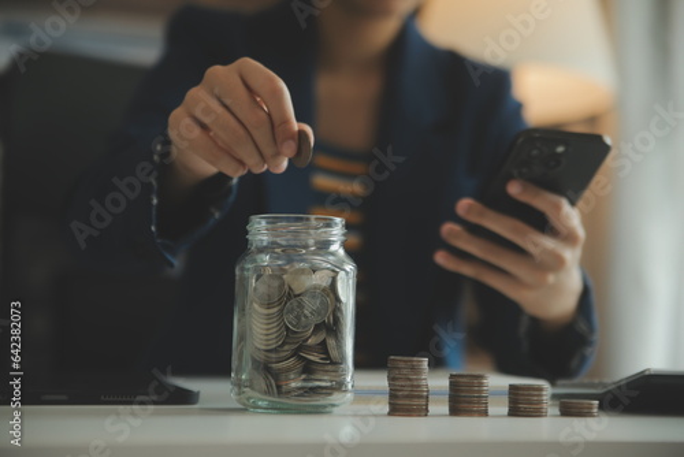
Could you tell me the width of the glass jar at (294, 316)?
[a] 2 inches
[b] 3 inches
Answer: [b]
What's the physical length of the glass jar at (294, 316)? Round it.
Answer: 5 inches
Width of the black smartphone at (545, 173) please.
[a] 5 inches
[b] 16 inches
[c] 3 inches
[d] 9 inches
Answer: [c]
